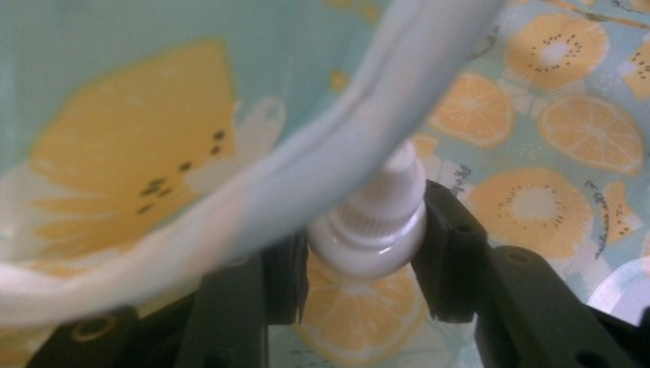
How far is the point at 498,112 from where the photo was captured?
17.0 cm

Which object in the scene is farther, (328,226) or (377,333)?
(377,333)

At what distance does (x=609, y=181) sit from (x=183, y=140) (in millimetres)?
181

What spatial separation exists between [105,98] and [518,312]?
0.515 feet

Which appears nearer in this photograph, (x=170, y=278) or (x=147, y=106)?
(x=170, y=278)

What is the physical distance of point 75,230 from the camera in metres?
0.103

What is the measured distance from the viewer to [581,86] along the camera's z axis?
175 mm

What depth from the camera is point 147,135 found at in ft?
0.422

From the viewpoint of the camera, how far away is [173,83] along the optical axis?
0.143 metres

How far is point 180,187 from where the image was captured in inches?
4.64

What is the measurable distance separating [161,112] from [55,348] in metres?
0.101

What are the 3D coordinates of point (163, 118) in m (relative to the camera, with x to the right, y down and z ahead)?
(-0.065, -0.026, 0.133)

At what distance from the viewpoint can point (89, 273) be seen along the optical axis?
0.305ft

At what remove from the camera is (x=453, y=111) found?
0.167 meters

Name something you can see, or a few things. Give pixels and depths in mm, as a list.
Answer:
- small white bottle (373,230): 74 mm

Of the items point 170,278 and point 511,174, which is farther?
point 511,174

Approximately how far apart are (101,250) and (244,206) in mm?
44

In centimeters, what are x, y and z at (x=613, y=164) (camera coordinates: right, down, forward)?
(13.0, -0.9, 14.9)
